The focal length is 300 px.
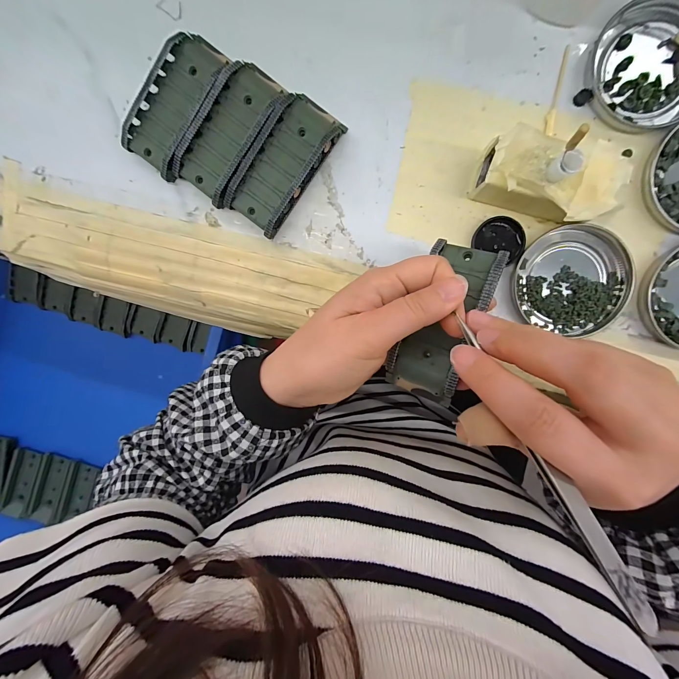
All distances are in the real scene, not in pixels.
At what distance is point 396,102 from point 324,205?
89 millimetres

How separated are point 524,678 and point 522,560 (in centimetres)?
4.7

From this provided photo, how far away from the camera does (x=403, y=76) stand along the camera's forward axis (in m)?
0.22

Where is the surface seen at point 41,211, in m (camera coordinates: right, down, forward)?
(-0.248, -0.107, 0.254)

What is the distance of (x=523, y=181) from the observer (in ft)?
0.62

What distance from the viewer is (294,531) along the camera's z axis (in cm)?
15.5

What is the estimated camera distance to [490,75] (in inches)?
8.40

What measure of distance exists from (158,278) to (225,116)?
5.17 inches

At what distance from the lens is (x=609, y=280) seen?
22.2 cm

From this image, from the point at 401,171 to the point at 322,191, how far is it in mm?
61

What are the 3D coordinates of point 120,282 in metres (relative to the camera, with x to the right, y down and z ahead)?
(-0.182, -0.047, 0.253)

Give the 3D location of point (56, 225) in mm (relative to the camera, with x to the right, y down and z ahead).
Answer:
(-235, -95, 252)

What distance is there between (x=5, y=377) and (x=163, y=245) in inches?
18.02

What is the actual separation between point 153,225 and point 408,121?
213mm

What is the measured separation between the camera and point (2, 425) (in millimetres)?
485

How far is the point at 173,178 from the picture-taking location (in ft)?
0.78

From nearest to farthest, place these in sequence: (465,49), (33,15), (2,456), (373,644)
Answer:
(373,644) < (465,49) < (33,15) < (2,456)

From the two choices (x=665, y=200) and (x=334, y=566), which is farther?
(x=665, y=200)

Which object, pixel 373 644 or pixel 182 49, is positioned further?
pixel 182 49

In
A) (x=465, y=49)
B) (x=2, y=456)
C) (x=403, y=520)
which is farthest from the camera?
(x=2, y=456)

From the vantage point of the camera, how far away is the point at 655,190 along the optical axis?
8.41 inches

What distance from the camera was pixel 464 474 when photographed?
207 mm

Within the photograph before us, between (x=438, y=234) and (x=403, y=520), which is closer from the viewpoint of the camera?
(x=403, y=520)
